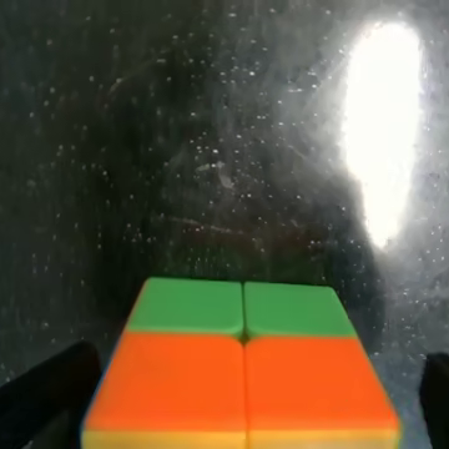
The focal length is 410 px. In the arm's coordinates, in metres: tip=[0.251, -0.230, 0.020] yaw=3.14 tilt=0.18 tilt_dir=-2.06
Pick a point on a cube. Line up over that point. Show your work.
Cube: pixel (288, 309)
Spot straight below the gripper: (262, 308)
Gap right in the picture ≈ 0.006 m
Gap up in the picture ≈ 0.009 m
Picture right, in the arm's axes = (cos(yaw), sin(yaw)) = (cos(3.14), sin(3.14)) = (-1.000, 0.002)
Picture up, in the arm's axes = (-sin(yaw), cos(yaw)) = (-0.002, -1.000)
Move = gap right · picture right + gap up · picture up = 0.006 · (-1.000, 0.002) + 0.009 · (-0.002, -1.000) = (-0.006, -0.009) m
Target = tip + move = (0.251, -0.230) + (-0.006, -0.009) = (0.245, -0.239) m
Length of the move = √((-0.006)² + (-0.009)²) = 0.011 m
Already lined up (within 0.02 m)? 0.011 < 0.02, so yes
